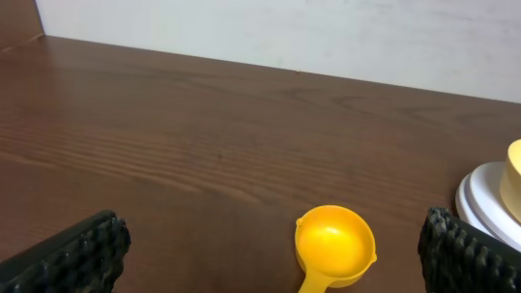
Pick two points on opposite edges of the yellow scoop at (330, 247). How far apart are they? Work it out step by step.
Real size ≈ 6.3 cm
Opposite edges: (297, 250), (374, 245)
Apparent size = sqrt((374 - 297)^2 + (250 - 245)^2) = 77 px
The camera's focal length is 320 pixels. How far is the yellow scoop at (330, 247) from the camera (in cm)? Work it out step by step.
Distance from the camera = focal length * real size / apparent size = 320 * 6.3 / 77 = 26.2 cm
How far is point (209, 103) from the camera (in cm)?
47.4
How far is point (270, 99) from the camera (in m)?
0.504
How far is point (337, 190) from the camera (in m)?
0.343
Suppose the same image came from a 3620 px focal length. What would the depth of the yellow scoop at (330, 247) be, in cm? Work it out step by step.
Distance from the camera = focal length * real size / apparent size = 3620 * 6.3 / 77 = 296.2 cm
